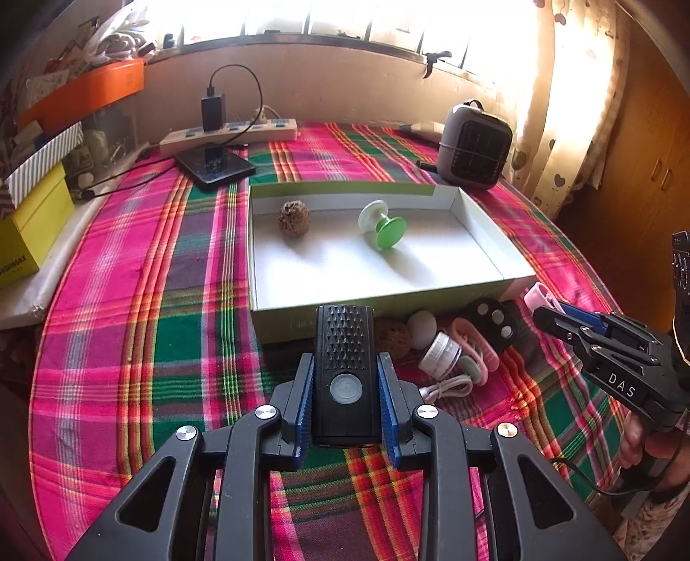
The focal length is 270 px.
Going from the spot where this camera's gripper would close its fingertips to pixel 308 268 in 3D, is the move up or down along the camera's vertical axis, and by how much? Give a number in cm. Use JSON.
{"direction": "up", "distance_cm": 5.5}

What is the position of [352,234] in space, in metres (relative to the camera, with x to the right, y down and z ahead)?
(0.007, -0.055, 0.245)

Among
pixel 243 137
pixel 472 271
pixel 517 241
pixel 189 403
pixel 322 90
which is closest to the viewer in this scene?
pixel 189 403

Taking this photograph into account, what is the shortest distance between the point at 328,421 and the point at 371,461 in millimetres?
59

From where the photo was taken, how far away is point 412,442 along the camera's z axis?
0.226ft

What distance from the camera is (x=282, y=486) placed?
0.11 m

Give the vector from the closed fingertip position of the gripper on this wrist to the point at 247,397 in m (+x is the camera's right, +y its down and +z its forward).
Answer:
(-0.057, 0.026, 0.011)

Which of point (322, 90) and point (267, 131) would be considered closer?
point (267, 131)

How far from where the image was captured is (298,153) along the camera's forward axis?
358 millimetres

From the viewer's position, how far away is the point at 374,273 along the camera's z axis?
21.8 centimetres

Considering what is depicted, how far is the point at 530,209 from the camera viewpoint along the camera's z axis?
1.313ft

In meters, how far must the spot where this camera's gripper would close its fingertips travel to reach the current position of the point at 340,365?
0.02

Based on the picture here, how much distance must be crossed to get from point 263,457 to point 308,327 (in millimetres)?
100

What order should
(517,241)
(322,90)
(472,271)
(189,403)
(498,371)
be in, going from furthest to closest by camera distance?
(322,90) > (517,241) > (472,271) > (498,371) > (189,403)

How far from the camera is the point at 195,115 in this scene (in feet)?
1.37

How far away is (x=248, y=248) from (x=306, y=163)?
0.737ft

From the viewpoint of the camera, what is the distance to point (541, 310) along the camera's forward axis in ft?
0.53

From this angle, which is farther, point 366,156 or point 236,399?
point 366,156

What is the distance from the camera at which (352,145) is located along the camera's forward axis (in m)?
0.42

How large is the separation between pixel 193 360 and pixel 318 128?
50.4cm

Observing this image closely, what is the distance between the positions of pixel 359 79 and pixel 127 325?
2.108 feet

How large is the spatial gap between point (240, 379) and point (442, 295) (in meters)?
0.14

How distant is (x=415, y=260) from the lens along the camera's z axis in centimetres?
23.6

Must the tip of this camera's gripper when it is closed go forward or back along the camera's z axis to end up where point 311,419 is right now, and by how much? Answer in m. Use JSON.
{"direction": "back", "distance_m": 0.035}

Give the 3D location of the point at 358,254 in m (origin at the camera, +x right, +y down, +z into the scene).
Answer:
(0.012, -0.034, 0.228)

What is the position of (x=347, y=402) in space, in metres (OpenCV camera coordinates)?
(0.001, 0.043, 0.099)
